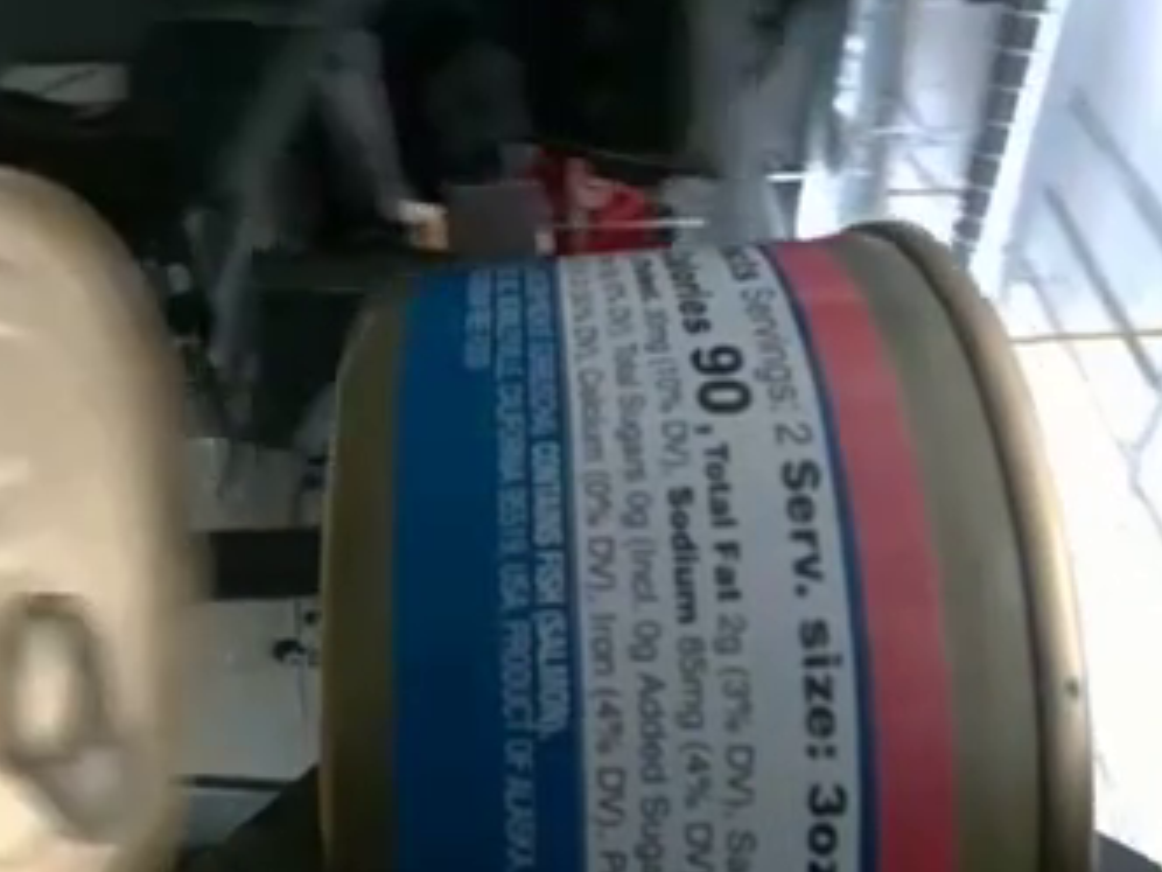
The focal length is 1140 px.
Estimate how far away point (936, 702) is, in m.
0.070
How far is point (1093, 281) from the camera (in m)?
3.866
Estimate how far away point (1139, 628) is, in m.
3.655
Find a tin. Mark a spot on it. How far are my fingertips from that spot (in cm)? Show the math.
Where the fingertips would meet: pixel (650, 763), depth ≈ 10.9 cm
Tin: pixel (708, 744), depth ≈ 6.9 cm
Forward = object depth - fingertip depth = 6.9 - 10.9 = -4.0 cm
Right of the fingertips ≈ 0.0 cm
Down from the fingertips ≈ -0.8 cm
Total distance = √(forward² + right² + down²) = √((-4.0)² + 0.0² + (-0.8)²) = 4.1 cm
